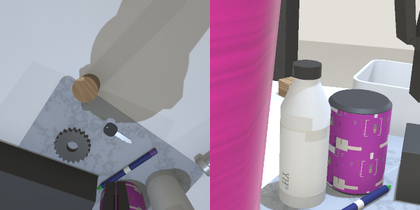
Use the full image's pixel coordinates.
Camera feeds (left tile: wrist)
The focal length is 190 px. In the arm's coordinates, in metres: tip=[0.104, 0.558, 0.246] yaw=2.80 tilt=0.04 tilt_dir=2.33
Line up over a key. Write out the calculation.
Key: pixel (114, 132)
Going straight down, the gripper lands at: (112, 128)
Error right in the image ≈ 0.005 m
Error up in the image ≈ -0.007 m
Image right, in the arm's axes = (cos(yaw), sin(yaw)) = (cos(2.80), sin(2.80)) = (-0.942, 0.335)
Image up, in the arm's axes = (-sin(yaw), cos(yaw)) = (-0.335, -0.942)
Move = error right · image right + error up · image up = 0.005 · (-0.942, 0.335) + (-0.007) · (-0.335, -0.942) = (-0.002, 0.008) m
Target = tip + move = (0.104, 0.558) + (-0.002, 0.008) = (0.102, 0.566) m
Distance to move = √((-0.002)² + 0.008²) = 0.008 m
Lined up already (within 0.02 m)? 0.008 < 0.02, so yes
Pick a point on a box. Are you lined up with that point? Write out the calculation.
Box: pixel (23, 188)
Going straight down, the gripper lands at: (112, 128)
Error right in the image ≈ -0.117 m
Error up in the image ≈ -0.060 m
Image right, in the arm's axes = (cos(yaw), sin(yaw)) = (cos(2.80), sin(2.80)) = (-0.942, 0.335)
Image up, in the arm's axes = (-sin(yaw), cos(yaw)) = (-0.335, -0.942)
Move = error right · image right + error up · image up = -0.117 · (-0.942, 0.335) + (-0.060) · (-0.335, -0.942) = (0.130, 0.017) m
Target = tip + move = (0.104, 0.558) + (0.130, 0.017) = (0.234, 0.575) m
Distance to move = √(0.130² + 0.017²) = 0.131 m
Lined up (within 0.02 m)? 0.131 ≥ 0.02, so no
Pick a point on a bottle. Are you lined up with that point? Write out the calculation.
Bottle: pixel (171, 205)
Going straight down, the gripper lands at: (112, 128)
Error right in the image ≈ 0.073 m
Error up in the image ≈ -0.078 m
Image right, in the arm's axes = (cos(yaw), sin(yaw)) = (cos(2.80), sin(2.80)) = (-0.942, 0.335)
Image up, in the arm's axes = (-sin(yaw), cos(yaw)) = (-0.335, -0.942)
Move = error right · image right + error up · image up = 0.073 · (-0.942, 0.335) + (-0.078) · (-0.335, -0.942) = (-0.043, 0.098) m
Target = tip + move = (0.104, 0.558) + (-0.043, 0.098) = (0.061, 0.656) m
Distance to move = √((-0.043)² + 0.098²) = 0.107 m
Lined up (within 0.02 m)? 0.107 ≥ 0.02, so no
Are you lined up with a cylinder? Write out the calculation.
Cylinder: pixel (86, 88)
Going straight down, the gripper lands at: (112, 128)
Error right in the image ≈ -0.030 m
Error up in the image ≈ 0.069 m
Image right, in the arm's axes = (cos(yaw), sin(yaw)) = (cos(2.80), sin(2.80)) = (-0.942, 0.335)
Image up, in the arm's axes = (-sin(yaw), cos(yaw)) = (-0.335, -0.942)
Move = error right · image right + error up · image up = -0.030 · (-0.942, 0.335) + 0.069 · (-0.335, -0.942) = (0.005, -0.075) m
Target = tip + move = (0.104, 0.558) + (0.005, -0.075) = (0.109, 0.483) m
Distance to move = √(0.005² + (-0.075)²) = 0.075 m
Lined up (within 0.02 m)? 0.075 ≥ 0.02, so no
